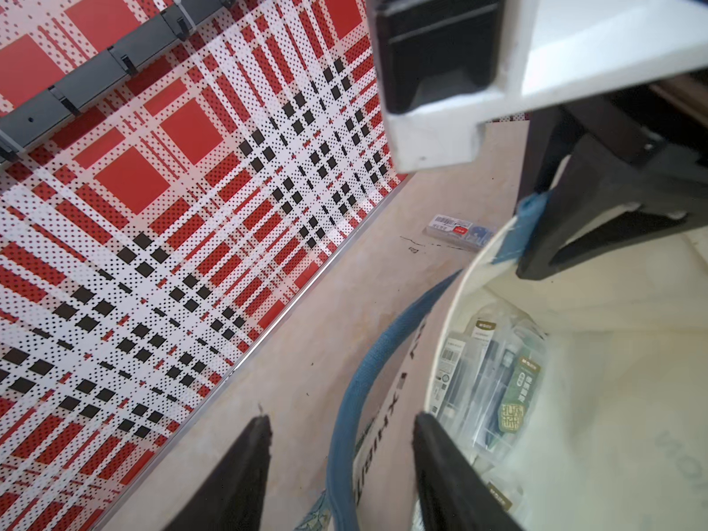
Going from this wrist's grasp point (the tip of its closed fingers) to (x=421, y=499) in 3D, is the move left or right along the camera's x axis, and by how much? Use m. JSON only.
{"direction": "right", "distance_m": 0.020}

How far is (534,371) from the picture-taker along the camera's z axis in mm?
266

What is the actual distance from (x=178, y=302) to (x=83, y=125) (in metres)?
0.29

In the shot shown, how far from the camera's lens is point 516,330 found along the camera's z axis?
0.26 metres

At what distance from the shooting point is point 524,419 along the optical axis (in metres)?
0.26

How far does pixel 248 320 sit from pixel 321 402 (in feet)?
0.88

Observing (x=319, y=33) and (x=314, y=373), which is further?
(x=319, y=33)

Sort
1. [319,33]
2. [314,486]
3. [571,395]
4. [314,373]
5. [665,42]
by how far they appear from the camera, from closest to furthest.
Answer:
[665,42]
[571,395]
[314,486]
[314,373]
[319,33]

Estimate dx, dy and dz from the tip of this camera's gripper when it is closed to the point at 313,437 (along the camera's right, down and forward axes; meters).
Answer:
(-0.054, 0.180, 0.329)

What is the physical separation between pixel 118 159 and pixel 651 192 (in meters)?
0.56

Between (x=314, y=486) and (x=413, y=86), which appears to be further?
(x=314, y=486)

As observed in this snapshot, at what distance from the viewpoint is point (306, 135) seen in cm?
60.3

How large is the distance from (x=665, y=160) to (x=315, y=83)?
23.88 inches

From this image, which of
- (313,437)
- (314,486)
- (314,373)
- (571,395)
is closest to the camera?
(571,395)

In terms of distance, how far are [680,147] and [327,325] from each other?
0.51 meters

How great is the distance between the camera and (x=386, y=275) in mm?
561

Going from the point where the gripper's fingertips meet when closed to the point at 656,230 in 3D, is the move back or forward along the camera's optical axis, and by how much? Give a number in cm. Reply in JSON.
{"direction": "forward", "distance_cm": 3.0}

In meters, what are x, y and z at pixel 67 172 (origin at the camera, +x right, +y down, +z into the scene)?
(-0.396, -0.120, 0.387)

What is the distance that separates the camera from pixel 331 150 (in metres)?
0.65

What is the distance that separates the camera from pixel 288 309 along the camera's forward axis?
0.64 meters

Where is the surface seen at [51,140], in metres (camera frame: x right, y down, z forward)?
(-0.399, -0.154, 0.368)

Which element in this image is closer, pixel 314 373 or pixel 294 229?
pixel 314 373

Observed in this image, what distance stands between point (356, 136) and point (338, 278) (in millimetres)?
310

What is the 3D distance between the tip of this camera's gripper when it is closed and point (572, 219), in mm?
113

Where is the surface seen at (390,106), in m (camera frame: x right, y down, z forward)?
(0.009, -0.039, 0.079)

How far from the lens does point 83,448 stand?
0.49m

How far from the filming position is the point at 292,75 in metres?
0.55
